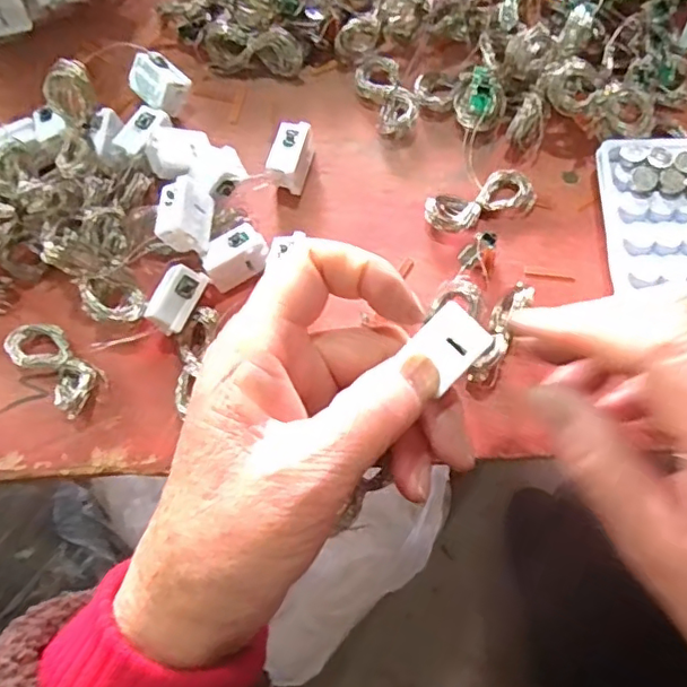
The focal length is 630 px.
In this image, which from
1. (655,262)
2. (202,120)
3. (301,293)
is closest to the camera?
(301,293)

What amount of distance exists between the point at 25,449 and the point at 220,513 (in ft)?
0.441

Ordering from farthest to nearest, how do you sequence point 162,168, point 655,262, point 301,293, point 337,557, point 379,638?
1. point 379,638
2. point 337,557
3. point 162,168
4. point 655,262
5. point 301,293

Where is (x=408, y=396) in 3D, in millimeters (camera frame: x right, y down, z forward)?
(19, 15, 181)

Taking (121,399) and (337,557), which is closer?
(121,399)

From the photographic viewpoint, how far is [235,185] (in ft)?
0.922

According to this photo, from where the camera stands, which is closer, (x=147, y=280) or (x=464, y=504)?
(x=147, y=280)

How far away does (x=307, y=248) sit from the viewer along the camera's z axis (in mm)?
202

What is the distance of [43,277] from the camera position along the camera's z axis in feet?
0.957

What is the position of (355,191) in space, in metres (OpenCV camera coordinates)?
(0.006, -0.071, 0.295)

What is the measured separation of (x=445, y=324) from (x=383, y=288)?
0.91 inches

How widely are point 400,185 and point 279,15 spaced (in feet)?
0.336

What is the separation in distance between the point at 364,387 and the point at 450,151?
0.161 metres

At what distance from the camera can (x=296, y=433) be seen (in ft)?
0.583

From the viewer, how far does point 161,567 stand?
0.580 feet

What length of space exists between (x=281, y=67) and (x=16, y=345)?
0.575 feet

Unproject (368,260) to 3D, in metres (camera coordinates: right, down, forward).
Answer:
(0.008, -0.027, 0.203)

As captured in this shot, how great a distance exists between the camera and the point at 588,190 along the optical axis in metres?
0.284

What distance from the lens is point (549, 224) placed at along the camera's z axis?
281mm

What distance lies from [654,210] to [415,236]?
104 mm

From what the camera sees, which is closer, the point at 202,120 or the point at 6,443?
the point at 6,443

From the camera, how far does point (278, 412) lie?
18.9 centimetres

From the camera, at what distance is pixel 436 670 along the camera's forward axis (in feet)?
2.260
